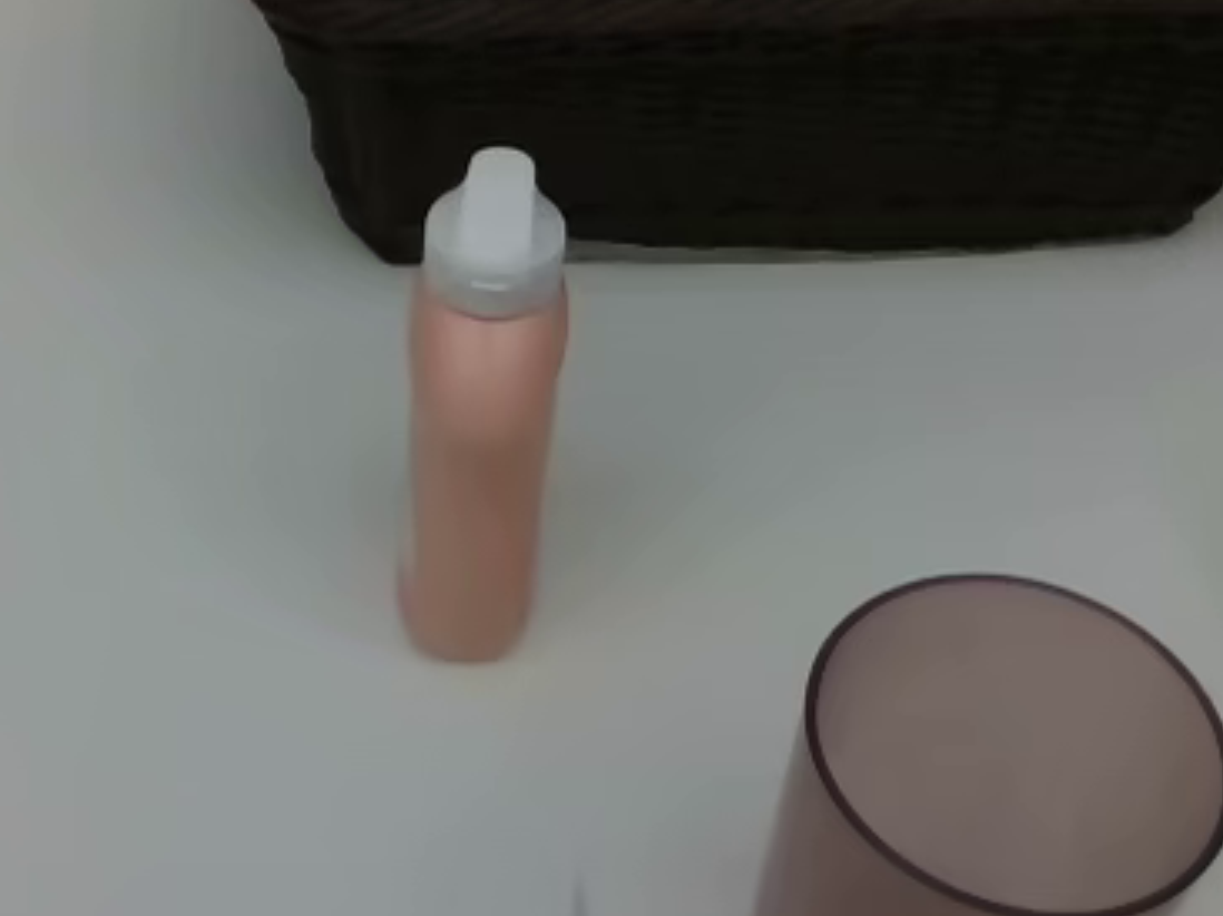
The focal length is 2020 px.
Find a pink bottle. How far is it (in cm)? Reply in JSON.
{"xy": [482, 456], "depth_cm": 41.9}
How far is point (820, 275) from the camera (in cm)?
55.8
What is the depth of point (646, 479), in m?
0.509
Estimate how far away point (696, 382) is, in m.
0.532
